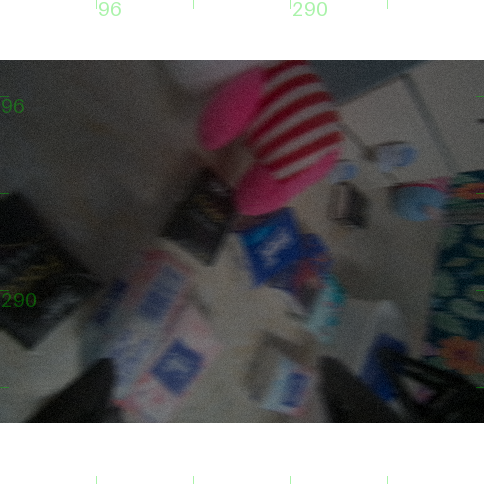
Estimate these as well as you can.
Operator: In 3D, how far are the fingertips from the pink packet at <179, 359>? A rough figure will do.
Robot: 7 cm
